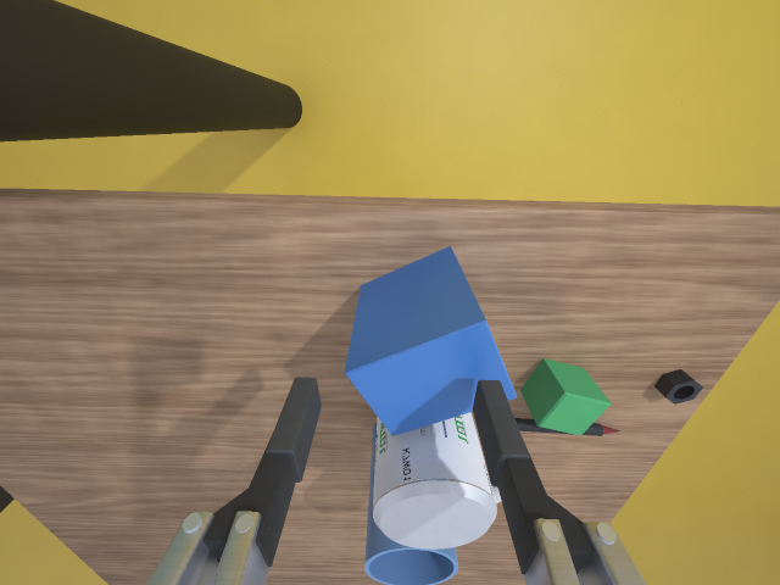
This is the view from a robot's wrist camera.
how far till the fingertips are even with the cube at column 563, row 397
6.3 centimetres
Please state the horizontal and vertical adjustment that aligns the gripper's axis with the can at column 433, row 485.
right by 1.8 centimetres and down by 4.2 centimetres
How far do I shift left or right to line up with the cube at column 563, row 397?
right by 12.6 centimetres
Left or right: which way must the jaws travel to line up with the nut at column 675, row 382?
right
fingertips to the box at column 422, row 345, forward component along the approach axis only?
1.0 centimetres
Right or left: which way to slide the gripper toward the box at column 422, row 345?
right
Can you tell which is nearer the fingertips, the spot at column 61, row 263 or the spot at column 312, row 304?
the spot at column 312, row 304
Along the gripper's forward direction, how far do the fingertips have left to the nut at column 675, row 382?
9.4 centimetres
